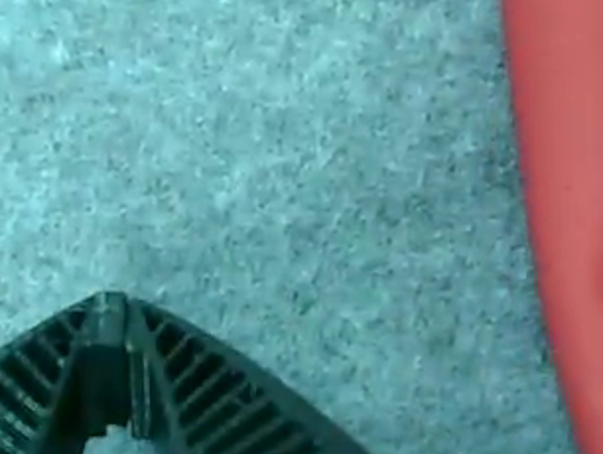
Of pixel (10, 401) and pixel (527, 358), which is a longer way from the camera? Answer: pixel (527, 358)
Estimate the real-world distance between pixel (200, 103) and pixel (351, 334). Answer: approximately 4.4 cm
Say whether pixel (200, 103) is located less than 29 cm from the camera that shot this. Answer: yes
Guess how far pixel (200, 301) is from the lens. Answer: approximately 14.1 cm
